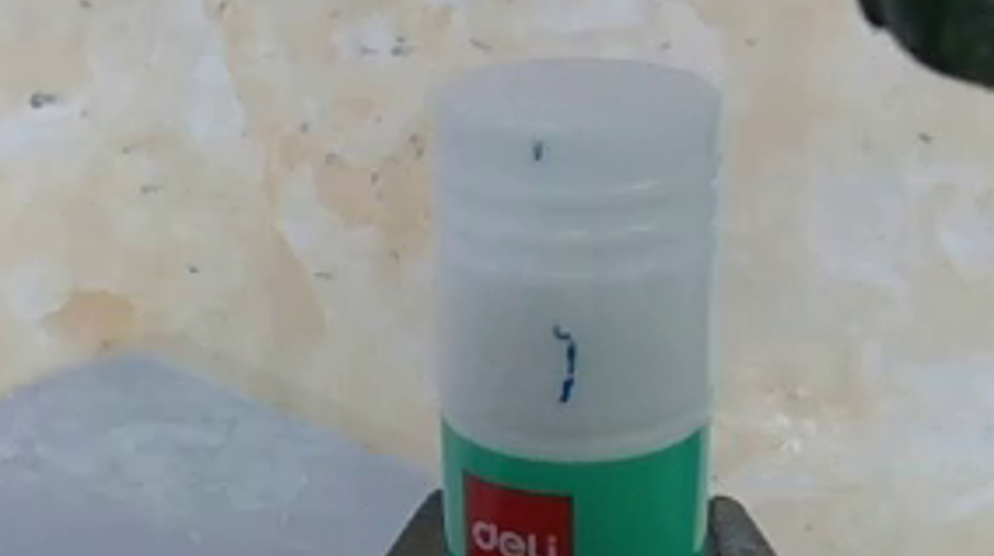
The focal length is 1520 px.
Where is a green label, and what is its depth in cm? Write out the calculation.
Location: (579, 536)
Endpoints: (448, 548), (700, 551)
Apparent span = √((700 − 448)² + (551 − 548)²) = 252 px
True span ≈ 1.8 cm
Depth = focal length × true span ÷ apparent span = 1520 × 1.8 ÷ 252 = 10.9 cm
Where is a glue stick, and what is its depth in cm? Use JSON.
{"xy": [579, 141], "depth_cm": 9.3}
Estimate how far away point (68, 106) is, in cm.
34.2
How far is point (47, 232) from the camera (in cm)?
33.1
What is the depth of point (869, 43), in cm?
32.2
